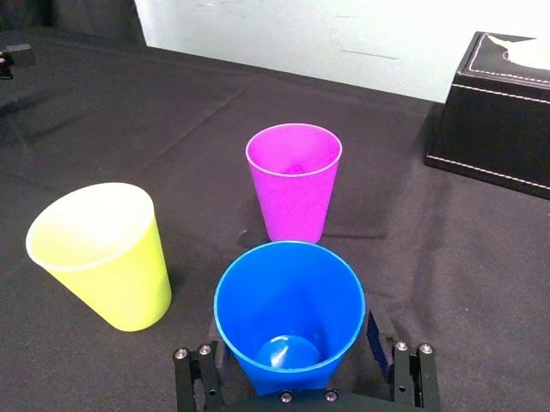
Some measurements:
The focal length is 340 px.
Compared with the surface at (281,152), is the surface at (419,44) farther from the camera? yes
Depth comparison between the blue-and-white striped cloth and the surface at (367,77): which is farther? blue-and-white striped cloth not found
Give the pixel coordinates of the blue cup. (290,314)
